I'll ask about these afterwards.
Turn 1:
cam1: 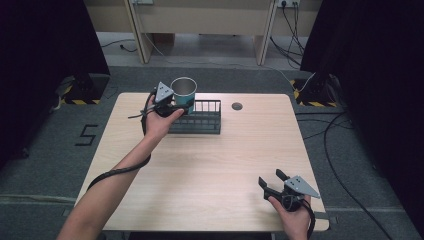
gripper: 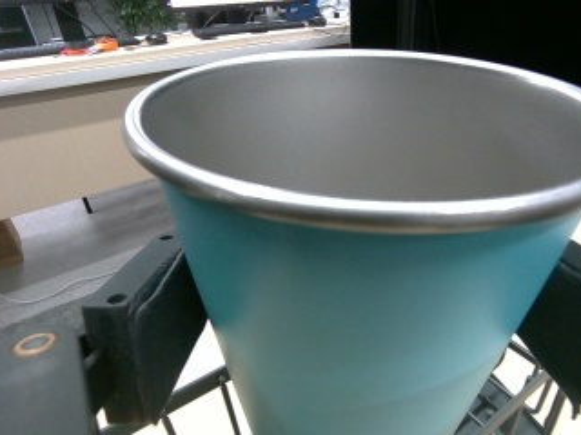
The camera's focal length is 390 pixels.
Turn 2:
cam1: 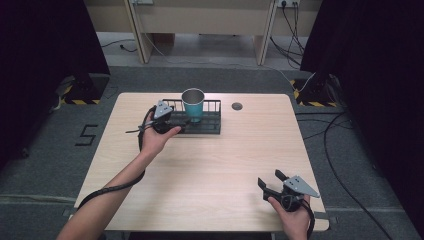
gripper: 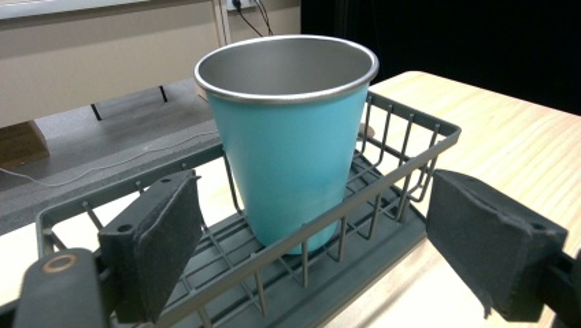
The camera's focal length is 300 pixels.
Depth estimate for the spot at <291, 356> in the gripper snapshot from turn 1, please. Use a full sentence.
The camera's distance to the spot at <291, 356> in the gripper snapshot from turn 1 comes out to 61 mm.

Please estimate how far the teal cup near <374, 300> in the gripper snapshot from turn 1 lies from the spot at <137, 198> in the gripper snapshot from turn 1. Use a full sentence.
From the teal cup near <374, 300> in the gripper snapshot from turn 1 to the spot at <137, 198> in the gripper snapshot from turn 1 it is 2296 mm.

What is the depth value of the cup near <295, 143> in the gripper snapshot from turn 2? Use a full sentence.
The estimated depth of the cup near <295, 143> in the gripper snapshot from turn 2 from the camera is 124 mm.

